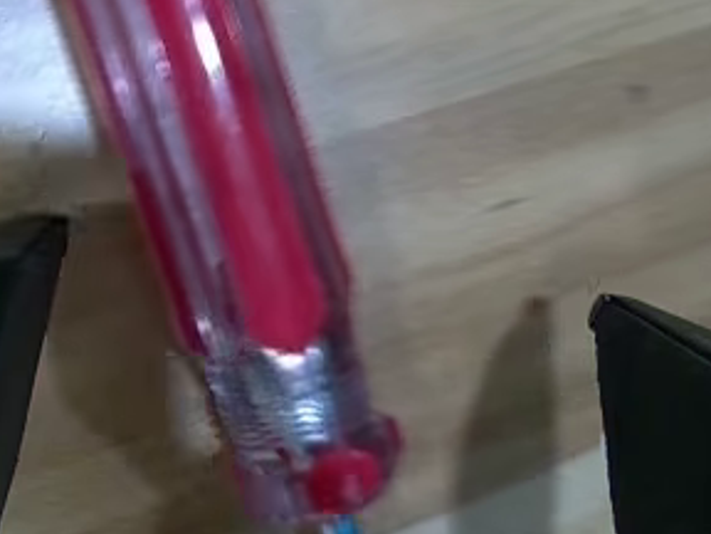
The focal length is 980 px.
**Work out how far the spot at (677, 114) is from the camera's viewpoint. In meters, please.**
Looks like 0.154 m.

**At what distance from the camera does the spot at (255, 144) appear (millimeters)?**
I'd say 114 mm.

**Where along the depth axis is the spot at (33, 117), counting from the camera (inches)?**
About 4.9 in from the camera.

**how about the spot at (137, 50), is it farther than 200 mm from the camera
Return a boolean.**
False

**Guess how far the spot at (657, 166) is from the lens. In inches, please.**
Around 6.0 in.

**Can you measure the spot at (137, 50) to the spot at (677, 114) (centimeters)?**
roughly 8.7 cm

